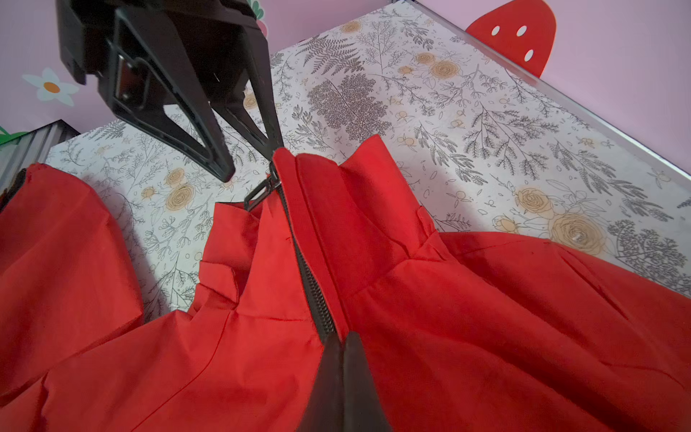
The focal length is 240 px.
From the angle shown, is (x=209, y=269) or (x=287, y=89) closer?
(x=209, y=269)

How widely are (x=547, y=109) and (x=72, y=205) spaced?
0.590 m

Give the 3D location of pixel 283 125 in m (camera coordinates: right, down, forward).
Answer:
(-0.085, -0.119, 0.355)

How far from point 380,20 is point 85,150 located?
56.4 cm

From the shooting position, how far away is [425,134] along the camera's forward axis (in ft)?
0.992

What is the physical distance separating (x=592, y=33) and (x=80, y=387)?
1.847ft

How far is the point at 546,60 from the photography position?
32.5cm

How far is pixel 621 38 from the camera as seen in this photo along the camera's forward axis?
0.251 meters

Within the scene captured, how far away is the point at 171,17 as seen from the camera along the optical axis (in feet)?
0.360

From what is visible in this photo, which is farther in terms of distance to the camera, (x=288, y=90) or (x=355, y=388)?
(x=288, y=90)

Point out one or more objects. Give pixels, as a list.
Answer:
- collar [318,180]

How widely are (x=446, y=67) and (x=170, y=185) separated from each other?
0.425m

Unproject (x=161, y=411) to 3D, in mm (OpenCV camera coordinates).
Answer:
(-130, 133, 174)

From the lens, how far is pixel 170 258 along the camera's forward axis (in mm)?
276

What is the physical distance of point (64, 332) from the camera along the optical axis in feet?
0.774

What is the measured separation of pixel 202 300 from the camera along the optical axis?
0.222 meters

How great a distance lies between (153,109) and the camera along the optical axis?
0.442ft

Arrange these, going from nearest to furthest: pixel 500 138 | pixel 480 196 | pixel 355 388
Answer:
pixel 355 388 → pixel 480 196 → pixel 500 138
